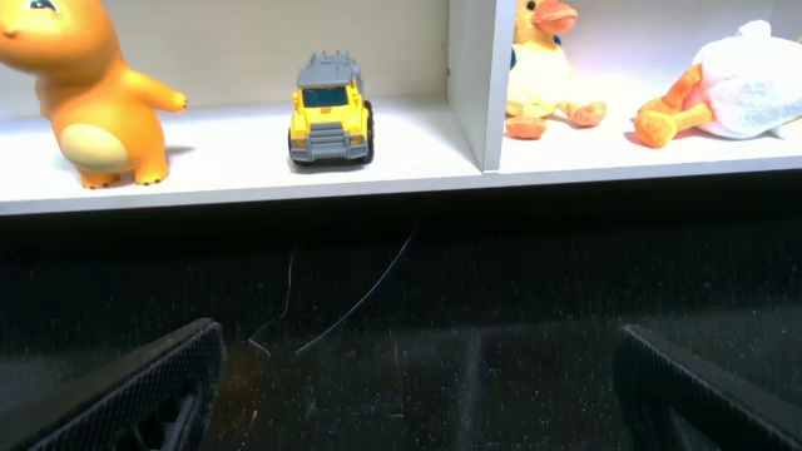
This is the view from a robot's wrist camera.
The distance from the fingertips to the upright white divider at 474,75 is 0.27 m.
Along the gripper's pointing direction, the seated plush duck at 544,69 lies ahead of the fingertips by 0.32 m.
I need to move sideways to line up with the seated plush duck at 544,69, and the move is 0.11 m right.
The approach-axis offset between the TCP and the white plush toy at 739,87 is 0.26 m.
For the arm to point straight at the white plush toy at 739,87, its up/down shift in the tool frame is 0.03 m up.
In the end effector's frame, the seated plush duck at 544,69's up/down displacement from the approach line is 0.04 m up.
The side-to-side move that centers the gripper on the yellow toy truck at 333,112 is 0.06 m left.
